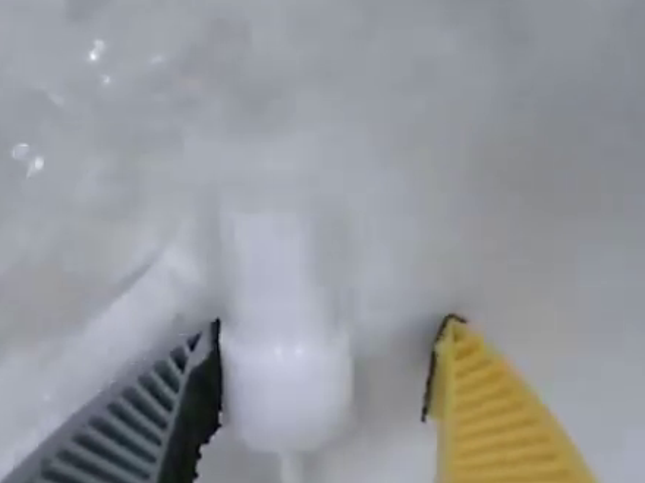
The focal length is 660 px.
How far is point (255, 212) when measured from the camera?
0.397 feet

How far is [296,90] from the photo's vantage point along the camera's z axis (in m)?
0.115

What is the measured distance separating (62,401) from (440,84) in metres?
0.097

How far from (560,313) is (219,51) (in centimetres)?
8.0

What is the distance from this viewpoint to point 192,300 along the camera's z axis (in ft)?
0.418

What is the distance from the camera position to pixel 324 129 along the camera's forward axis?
118 millimetres

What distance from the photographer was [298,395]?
0.115 meters

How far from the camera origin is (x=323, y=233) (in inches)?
4.84

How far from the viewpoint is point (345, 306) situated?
12.9cm

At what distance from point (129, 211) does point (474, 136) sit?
0.209 feet

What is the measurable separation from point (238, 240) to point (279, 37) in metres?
0.037

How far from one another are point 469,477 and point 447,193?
0.168 ft

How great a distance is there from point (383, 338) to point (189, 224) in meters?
0.044

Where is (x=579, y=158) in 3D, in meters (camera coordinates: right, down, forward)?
(0.045, -0.015, 0.121)

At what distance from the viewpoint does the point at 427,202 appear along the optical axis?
123mm

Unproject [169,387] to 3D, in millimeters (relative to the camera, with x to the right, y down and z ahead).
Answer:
(-26, 24, 109)

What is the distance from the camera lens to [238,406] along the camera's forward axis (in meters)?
0.117

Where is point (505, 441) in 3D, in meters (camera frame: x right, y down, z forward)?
(0.026, 0.028, 0.096)
